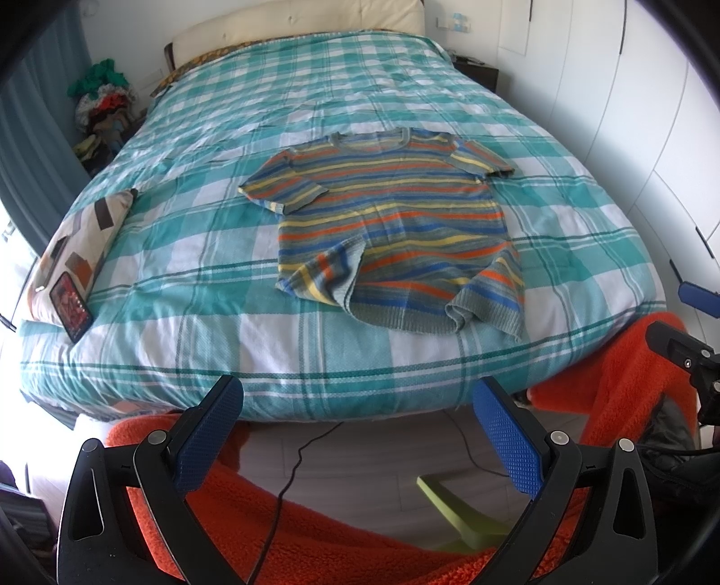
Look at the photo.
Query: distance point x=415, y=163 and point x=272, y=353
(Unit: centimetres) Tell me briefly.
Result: ~42.1 cm
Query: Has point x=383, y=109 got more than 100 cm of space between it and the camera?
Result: no
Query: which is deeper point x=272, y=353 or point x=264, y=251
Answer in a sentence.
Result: I think point x=264, y=251.
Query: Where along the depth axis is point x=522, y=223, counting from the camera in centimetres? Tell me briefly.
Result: Estimated at 39.0 cm.
